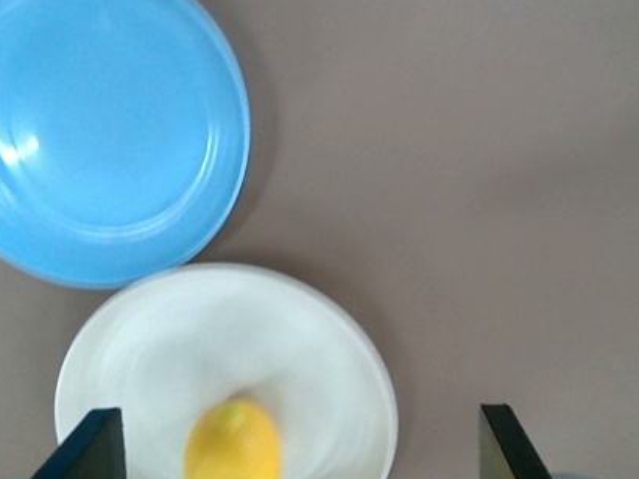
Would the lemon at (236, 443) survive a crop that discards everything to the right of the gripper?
Yes
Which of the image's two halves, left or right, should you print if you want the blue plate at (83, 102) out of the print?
Right
